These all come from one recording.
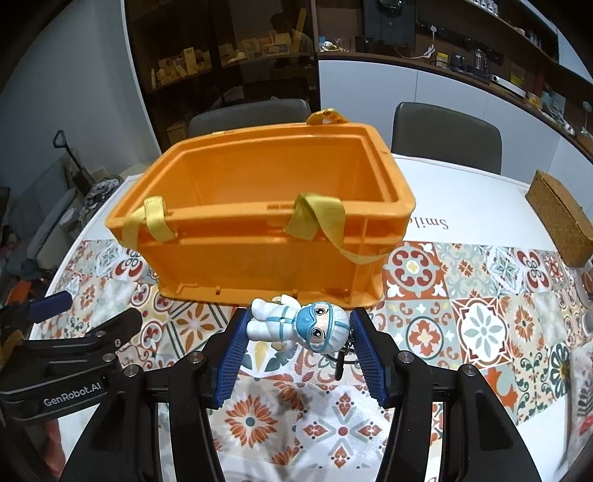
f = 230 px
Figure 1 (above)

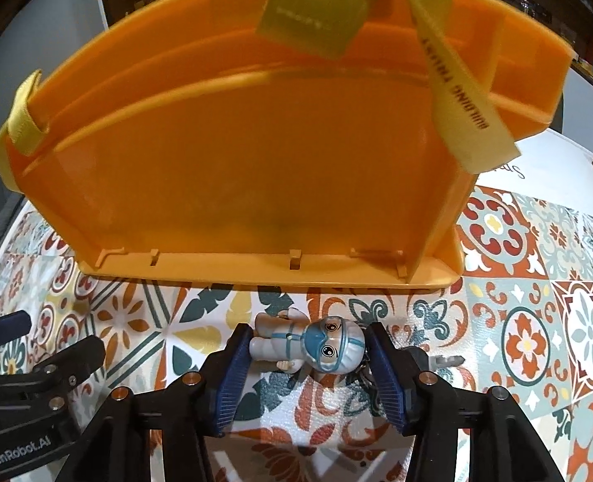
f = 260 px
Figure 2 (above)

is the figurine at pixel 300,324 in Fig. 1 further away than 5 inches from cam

no

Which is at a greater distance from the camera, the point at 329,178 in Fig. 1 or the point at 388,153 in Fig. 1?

the point at 329,178 in Fig. 1

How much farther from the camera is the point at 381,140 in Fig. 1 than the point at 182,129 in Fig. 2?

5.9 inches

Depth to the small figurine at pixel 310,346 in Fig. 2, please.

around 3.9 inches

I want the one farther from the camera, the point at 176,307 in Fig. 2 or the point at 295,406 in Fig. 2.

the point at 176,307 in Fig. 2

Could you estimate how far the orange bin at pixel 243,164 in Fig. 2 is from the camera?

around 3.4 inches

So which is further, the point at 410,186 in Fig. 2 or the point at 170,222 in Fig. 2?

the point at 170,222 in Fig. 2

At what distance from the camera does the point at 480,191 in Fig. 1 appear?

around 15.5 inches

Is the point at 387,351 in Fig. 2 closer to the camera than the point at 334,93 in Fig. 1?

yes

